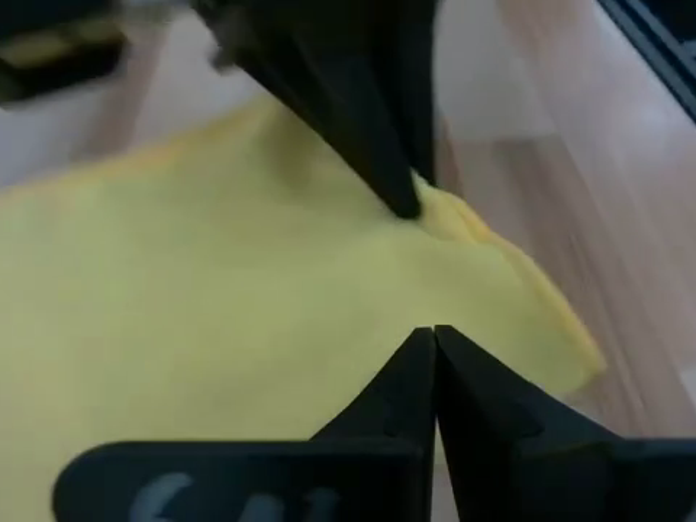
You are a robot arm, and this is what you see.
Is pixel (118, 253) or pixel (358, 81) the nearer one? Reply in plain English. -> That would be pixel (358, 81).
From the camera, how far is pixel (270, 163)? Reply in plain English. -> It's about 185 mm away.
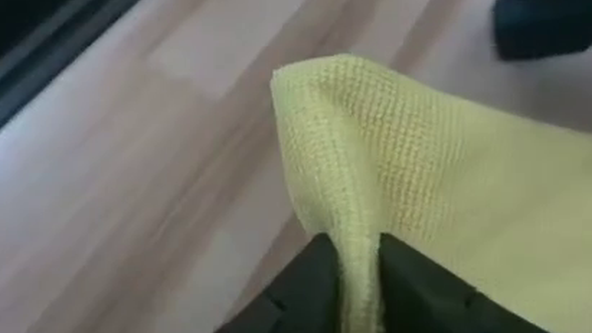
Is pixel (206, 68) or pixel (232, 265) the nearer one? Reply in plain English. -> That would be pixel (232, 265).
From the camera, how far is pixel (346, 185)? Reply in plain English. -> It's about 108 mm away.
